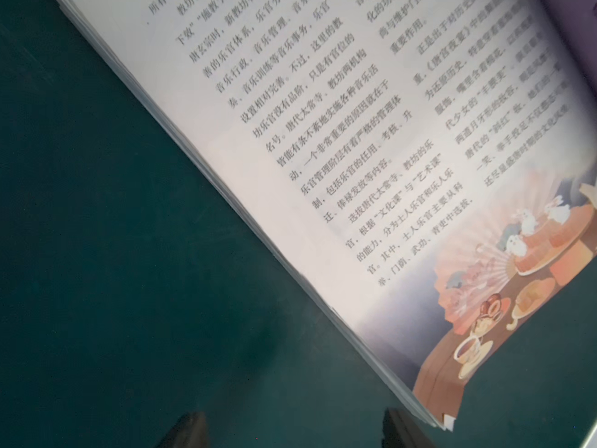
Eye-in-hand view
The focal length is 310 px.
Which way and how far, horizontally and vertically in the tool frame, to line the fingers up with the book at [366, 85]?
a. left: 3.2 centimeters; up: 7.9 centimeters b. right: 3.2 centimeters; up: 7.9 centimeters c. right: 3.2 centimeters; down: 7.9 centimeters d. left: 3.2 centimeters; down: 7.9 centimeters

b

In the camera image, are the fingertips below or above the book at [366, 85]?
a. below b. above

a

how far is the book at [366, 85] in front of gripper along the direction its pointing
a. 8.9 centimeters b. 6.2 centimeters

a

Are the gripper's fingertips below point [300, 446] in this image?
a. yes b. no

b

